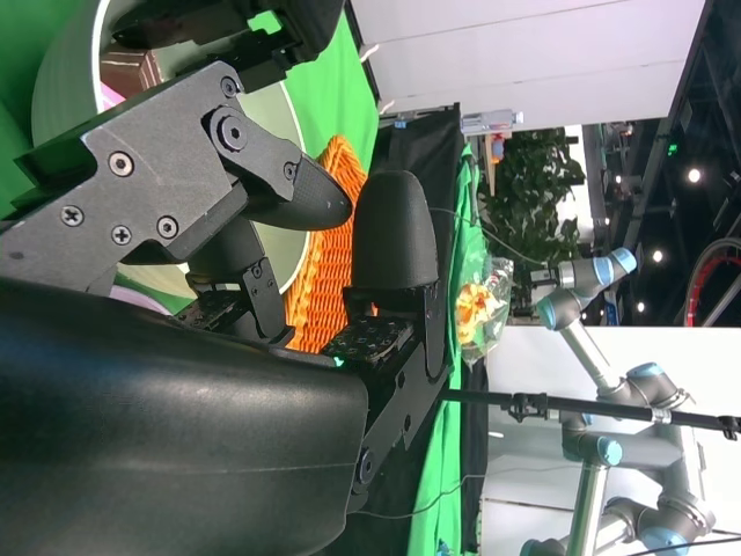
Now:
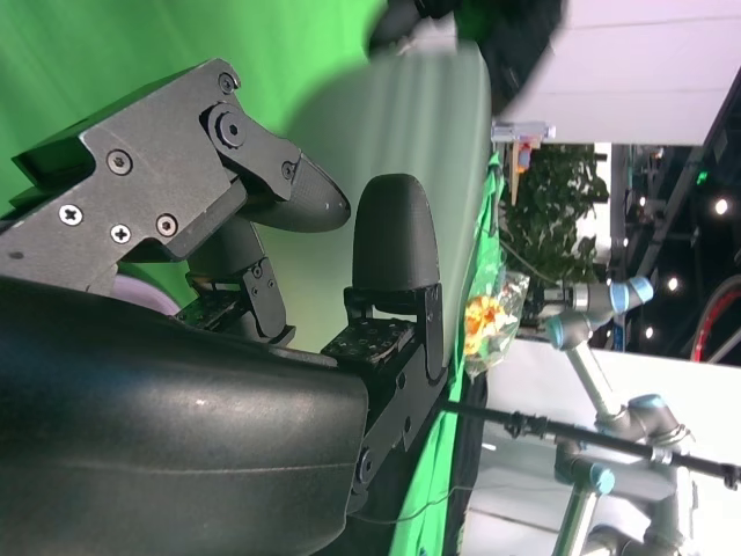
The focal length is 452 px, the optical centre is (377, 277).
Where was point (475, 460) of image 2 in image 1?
[483, 446]
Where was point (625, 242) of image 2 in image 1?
[607, 221]
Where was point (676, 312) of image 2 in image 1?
[664, 283]
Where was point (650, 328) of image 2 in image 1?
[641, 302]
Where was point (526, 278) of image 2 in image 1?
[510, 262]
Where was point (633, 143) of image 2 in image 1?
[603, 122]
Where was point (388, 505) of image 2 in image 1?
[401, 499]
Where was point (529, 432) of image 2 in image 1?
[534, 415]
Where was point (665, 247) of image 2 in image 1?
[645, 221]
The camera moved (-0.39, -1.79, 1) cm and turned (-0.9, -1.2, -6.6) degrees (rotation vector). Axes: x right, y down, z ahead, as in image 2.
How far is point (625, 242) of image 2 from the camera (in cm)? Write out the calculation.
In image 1: (607, 221)
Lens distortion: small
Without the rotation = (607, 221) rotated by (0.9, 1.2, 6.6) degrees = (625, 241)
Disparity in y = 241 - 242 = -1 px, too small to triangulate
Depth ≈ 535.1 cm
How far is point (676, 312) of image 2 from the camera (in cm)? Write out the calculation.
In image 1: (664, 283)
Lens distortion: small
Without the rotation = (664, 283) rotated by (0.9, 1.2, 6.6) degrees = (675, 310)
Disparity in y = 310 - 312 = -2 px, too small to triangulate
Depth ≈ 513.6 cm
